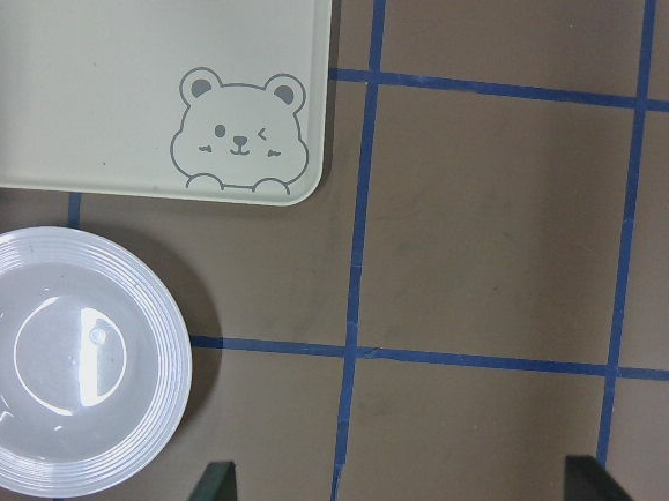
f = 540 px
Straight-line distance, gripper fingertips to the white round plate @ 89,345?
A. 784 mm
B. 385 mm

B

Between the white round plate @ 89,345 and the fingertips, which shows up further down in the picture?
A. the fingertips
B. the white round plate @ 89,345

A

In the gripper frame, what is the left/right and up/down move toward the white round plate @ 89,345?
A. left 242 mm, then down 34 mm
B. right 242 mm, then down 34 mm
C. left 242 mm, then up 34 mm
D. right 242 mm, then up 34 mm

A

